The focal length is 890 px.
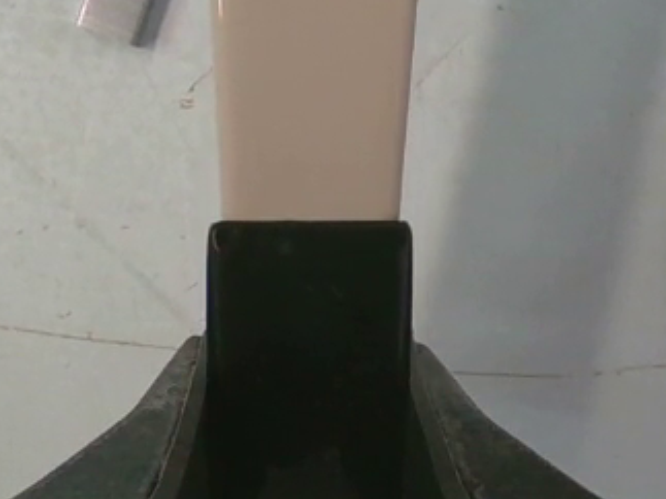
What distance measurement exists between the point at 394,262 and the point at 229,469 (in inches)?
1.43

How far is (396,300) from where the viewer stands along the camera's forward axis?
0.118 meters

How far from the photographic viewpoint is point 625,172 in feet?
0.640

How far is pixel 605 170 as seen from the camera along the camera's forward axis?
195mm

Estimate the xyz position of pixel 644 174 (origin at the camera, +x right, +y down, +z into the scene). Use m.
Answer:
(0.068, -0.016, 0.195)

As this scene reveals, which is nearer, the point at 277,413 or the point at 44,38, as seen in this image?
the point at 277,413

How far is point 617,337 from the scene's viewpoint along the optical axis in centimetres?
20.0

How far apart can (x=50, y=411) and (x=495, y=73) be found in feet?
0.407

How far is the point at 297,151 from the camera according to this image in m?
0.113

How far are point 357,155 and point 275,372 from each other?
0.101 ft

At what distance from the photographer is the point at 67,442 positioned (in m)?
0.201

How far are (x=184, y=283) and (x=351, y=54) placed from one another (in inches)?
3.92

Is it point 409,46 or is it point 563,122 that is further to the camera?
point 563,122

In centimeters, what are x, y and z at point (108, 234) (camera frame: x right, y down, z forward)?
(-4.9, -0.3, 19.5)

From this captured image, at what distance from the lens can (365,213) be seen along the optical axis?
0.116 metres

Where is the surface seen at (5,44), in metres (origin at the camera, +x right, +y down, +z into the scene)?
(-0.070, -0.044, 0.189)

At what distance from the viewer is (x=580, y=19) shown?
0.190m

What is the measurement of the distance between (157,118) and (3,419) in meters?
0.077

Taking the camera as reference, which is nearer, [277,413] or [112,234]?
[277,413]

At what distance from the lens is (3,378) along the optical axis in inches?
7.82

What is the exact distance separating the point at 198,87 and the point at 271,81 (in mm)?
85
